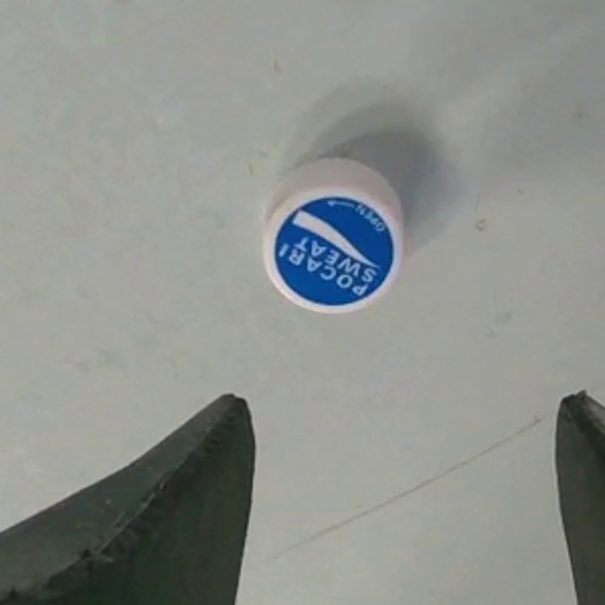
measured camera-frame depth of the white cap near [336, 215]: 6.8 in
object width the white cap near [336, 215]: 1.1 in
